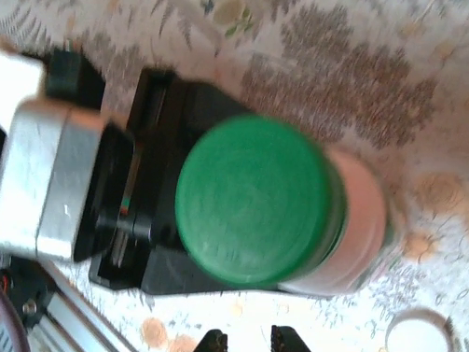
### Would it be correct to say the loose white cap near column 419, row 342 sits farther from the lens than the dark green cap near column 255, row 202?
Yes.

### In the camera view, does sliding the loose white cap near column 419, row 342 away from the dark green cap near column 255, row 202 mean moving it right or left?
Right.

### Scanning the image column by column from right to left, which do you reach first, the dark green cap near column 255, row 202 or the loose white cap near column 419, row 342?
The loose white cap.

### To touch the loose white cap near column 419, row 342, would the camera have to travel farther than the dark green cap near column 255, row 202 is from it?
Yes.

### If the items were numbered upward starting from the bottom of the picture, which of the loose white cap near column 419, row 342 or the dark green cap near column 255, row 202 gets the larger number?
The dark green cap.

